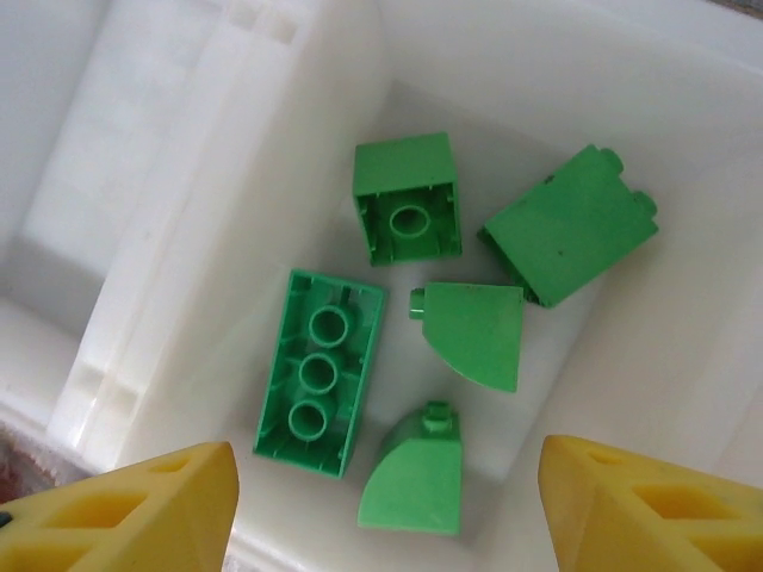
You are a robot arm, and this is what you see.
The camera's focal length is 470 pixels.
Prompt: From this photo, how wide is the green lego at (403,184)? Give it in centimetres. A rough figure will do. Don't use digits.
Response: three centimetres

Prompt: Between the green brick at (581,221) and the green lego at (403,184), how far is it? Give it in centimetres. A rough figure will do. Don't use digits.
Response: five centimetres

